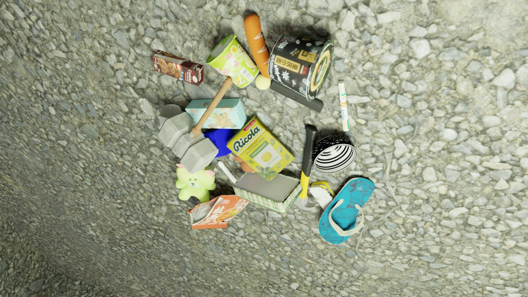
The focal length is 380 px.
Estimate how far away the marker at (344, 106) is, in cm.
95.3
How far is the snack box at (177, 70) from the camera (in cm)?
106.0
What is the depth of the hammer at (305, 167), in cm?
113.5
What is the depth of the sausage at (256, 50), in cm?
91.3
